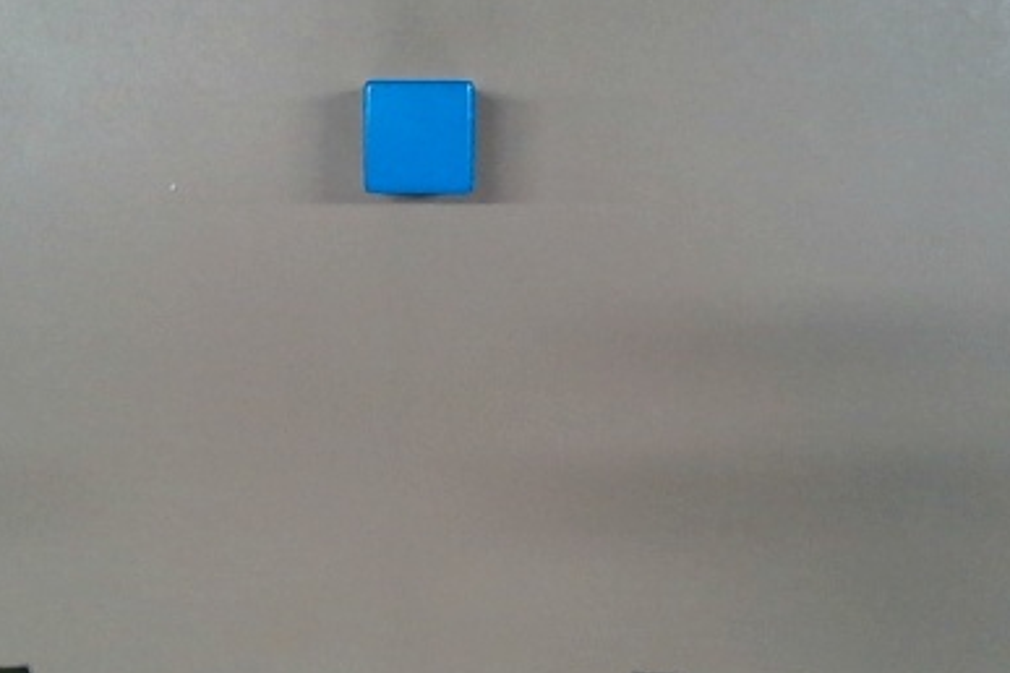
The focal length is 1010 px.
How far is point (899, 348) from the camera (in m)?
0.515
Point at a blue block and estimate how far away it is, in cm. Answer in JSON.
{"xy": [416, 121], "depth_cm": 45.4}
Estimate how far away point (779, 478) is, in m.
0.531
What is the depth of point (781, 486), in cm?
53.1
